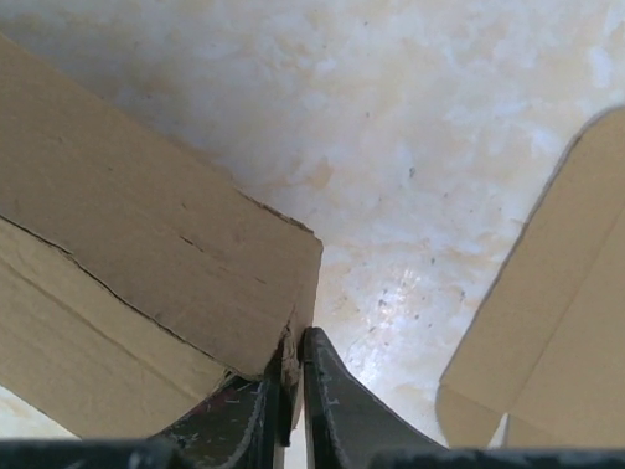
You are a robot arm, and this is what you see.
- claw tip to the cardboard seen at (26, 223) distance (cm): 7.7
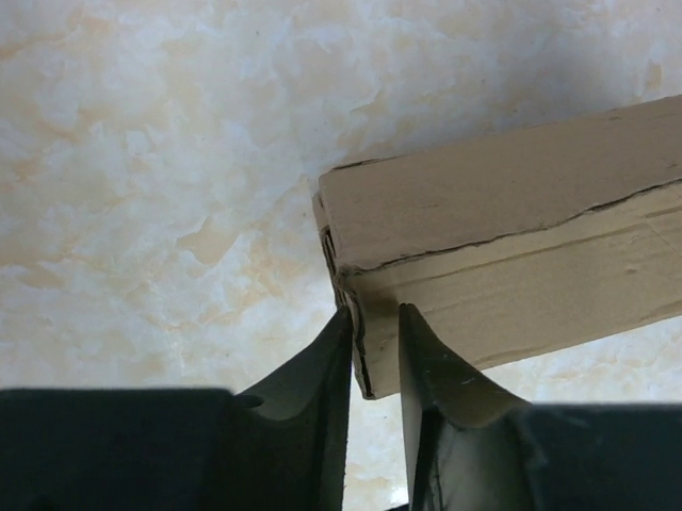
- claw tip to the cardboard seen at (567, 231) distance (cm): 6.8
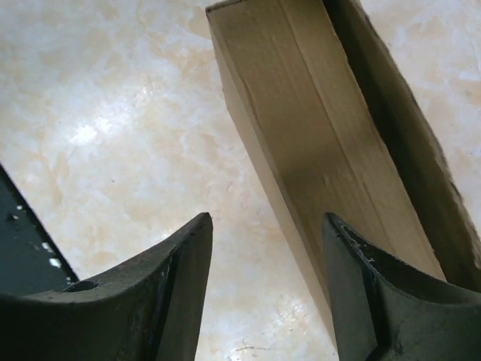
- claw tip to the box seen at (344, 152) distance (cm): 5.2
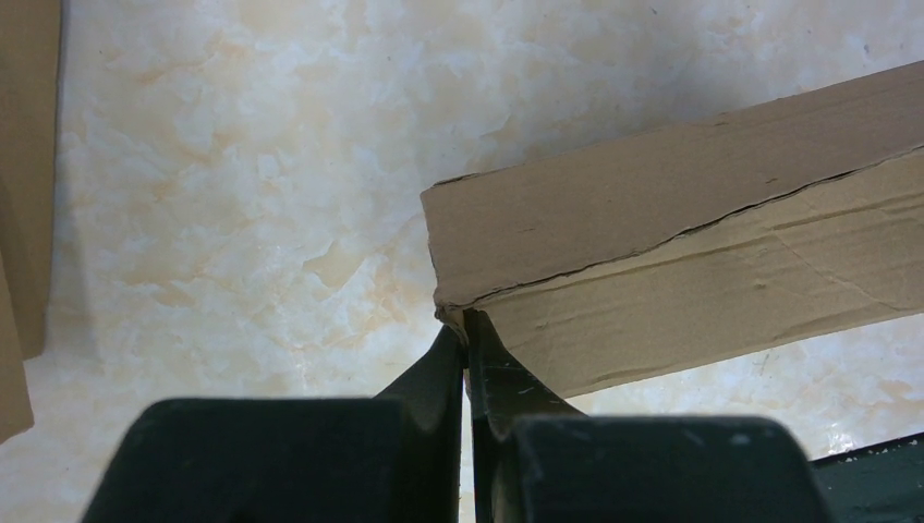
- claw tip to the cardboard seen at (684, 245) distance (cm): 7.5
